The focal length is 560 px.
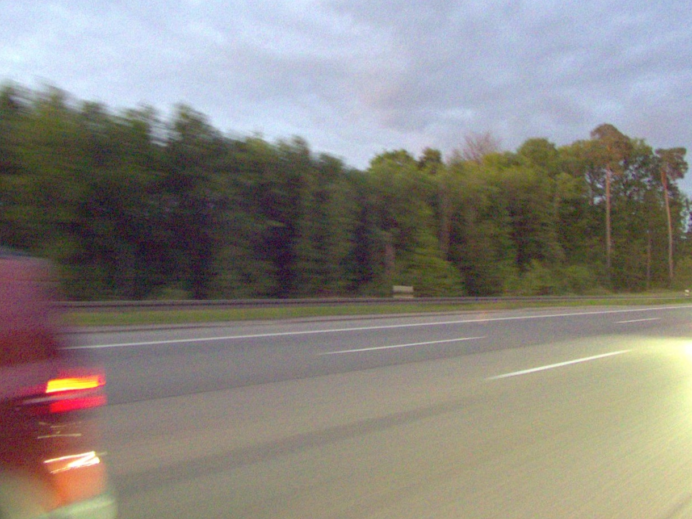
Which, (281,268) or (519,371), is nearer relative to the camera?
(519,371)

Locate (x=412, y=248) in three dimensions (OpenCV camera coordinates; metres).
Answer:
(7.16, -1.16, 63.94)

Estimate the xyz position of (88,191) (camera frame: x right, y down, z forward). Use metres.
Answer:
(-17.60, -4.52, 36.83)

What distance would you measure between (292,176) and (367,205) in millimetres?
11354

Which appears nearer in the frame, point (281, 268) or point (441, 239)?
point (281, 268)

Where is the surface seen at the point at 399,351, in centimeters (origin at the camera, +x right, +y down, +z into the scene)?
(115, 193, 1258)

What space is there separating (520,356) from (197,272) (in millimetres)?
41950

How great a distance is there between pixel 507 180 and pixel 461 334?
64.3 m

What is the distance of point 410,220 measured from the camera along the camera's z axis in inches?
2364

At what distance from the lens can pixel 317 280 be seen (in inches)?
1967

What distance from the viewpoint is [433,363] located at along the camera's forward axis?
10774mm

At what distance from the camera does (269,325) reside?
18.9 m

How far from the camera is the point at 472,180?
233ft

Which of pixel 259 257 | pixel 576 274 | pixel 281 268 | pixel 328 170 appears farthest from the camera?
pixel 576 274

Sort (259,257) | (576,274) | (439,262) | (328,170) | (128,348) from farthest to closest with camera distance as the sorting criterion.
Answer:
(576,274) > (328,170) > (439,262) > (259,257) > (128,348)

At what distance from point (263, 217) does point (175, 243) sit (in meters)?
8.33

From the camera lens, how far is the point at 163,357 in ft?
34.5

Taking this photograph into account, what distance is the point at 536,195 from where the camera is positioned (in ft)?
258

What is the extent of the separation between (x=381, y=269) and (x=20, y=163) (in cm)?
3504

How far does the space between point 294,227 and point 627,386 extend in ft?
166

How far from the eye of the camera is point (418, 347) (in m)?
13.2

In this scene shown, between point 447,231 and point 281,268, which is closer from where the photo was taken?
point 281,268

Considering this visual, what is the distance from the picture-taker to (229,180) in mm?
49495
